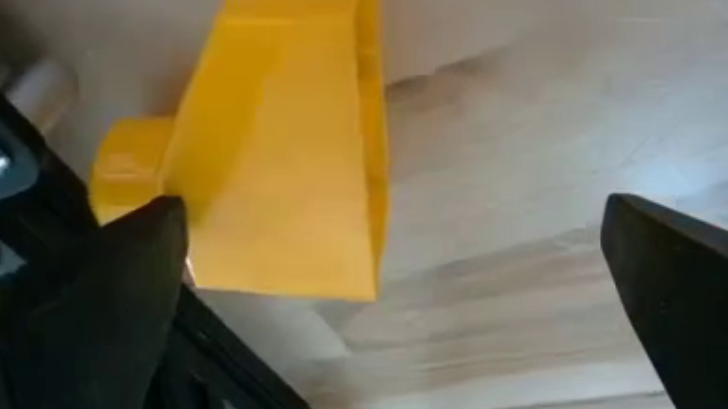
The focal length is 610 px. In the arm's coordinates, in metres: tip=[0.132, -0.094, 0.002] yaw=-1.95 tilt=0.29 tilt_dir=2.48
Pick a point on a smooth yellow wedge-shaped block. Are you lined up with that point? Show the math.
Smooth yellow wedge-shaped block: pixel (293, 152)
Where the gripper would land: (407, 135)
Offset right in the image ≈ -0.018 m
Offset up in the image ≈ 0.021 m (as if seen from straight overhead; perspective puts the point's pixel below the landing spot)
Image right, in the arm's axes = (cos(yaw), sin(yaw)) = (cos(-1.95), sin(-1.95)) = (-0.370, -0.929)
Image up, in the arm's axes = (-sin(yaw), cos(yaw)) = (0.929, -0.370)
Move = offset right · image right + offset up · image up = -0.018 · (-0.370, -0.929) + 0.021 · (0.929, -0.370) = (0.026, 0.009) m
Goal = tip + move = (0.132, -0.094) + (0.026, 0.009) = (0.158, -0.085) m
Length of the move = √(0.026² + 0.009²) = 0.028 m
Lined up (within 0.02 m)? 0.028 ≥ 0.02, so no
